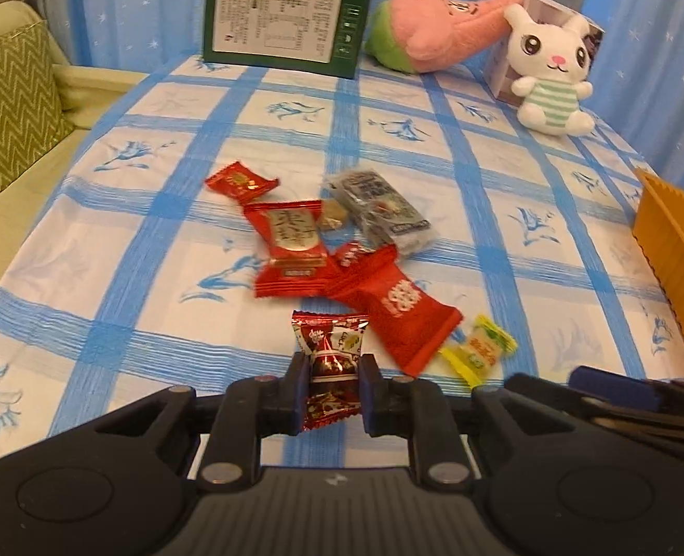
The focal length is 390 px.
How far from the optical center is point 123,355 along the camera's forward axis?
17.8 cm

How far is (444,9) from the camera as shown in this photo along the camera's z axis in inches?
17.84

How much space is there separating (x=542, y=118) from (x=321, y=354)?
469 mm

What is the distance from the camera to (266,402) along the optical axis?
0.095 m

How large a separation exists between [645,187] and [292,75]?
43.6 centimetres

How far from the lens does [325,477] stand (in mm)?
61

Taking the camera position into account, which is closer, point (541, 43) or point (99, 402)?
point (99, 402)

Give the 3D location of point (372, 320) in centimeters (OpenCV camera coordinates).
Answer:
(1.6, 2.3, 21.0)

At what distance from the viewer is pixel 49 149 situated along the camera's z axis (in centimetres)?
79.4

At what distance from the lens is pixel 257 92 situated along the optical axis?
15.13 inches

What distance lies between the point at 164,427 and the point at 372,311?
14.6cm

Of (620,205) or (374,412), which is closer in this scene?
(374,412)

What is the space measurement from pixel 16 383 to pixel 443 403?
8.27 inches

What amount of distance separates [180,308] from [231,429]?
146 mm

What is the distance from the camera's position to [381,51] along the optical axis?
0.492 meters

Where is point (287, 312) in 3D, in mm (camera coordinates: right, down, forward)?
(-31, 19, 217)

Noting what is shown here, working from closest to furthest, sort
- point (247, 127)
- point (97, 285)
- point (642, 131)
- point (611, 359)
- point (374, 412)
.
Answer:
point (374, 412) → point (97, 285) → point (611, 359) → point (247, 127) → point (642, 131)

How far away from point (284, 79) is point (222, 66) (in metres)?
0.092

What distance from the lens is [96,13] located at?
2.543ft

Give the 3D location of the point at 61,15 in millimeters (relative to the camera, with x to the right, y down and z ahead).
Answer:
(-875, -812, 753)

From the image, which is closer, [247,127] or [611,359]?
[611,359]

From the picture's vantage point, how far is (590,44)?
1.385 ft

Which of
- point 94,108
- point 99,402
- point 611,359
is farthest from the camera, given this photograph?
point 94,108
